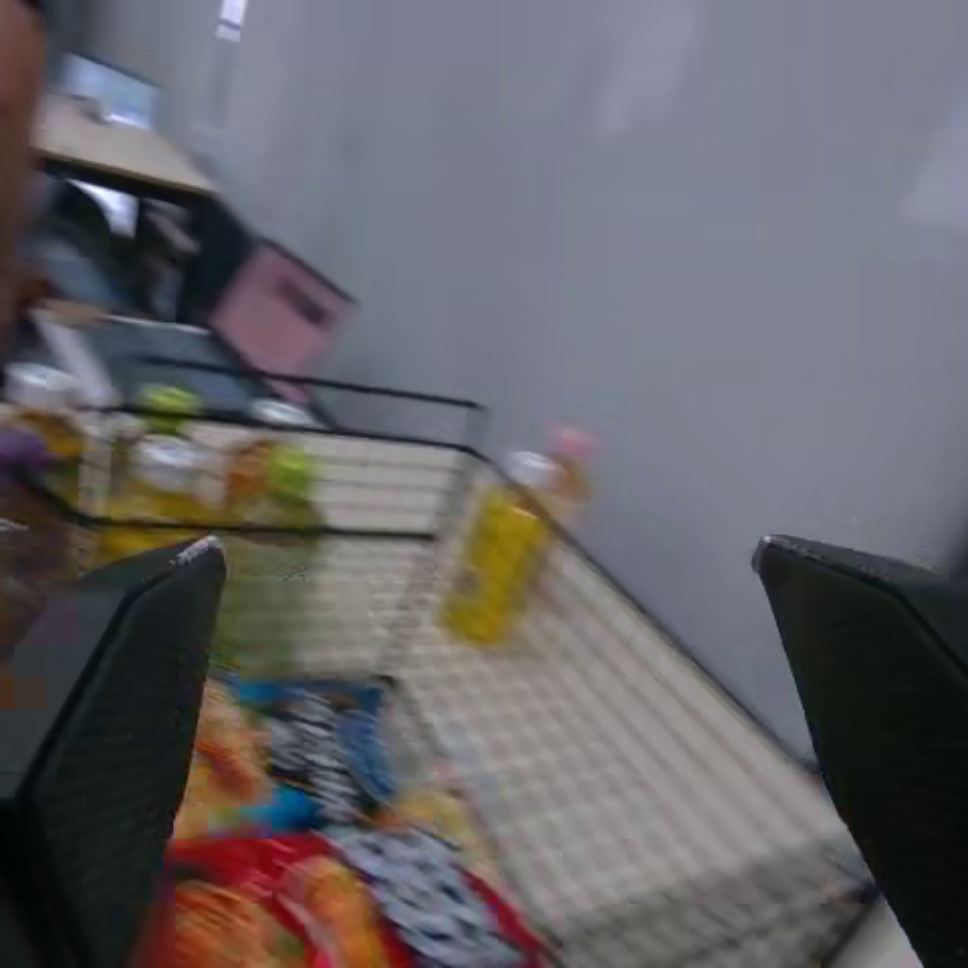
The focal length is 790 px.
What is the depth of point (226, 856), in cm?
28.0
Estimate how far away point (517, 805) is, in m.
0.47
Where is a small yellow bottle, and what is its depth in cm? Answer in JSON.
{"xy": [507, 543], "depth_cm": 59.3}
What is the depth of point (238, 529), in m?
0.44
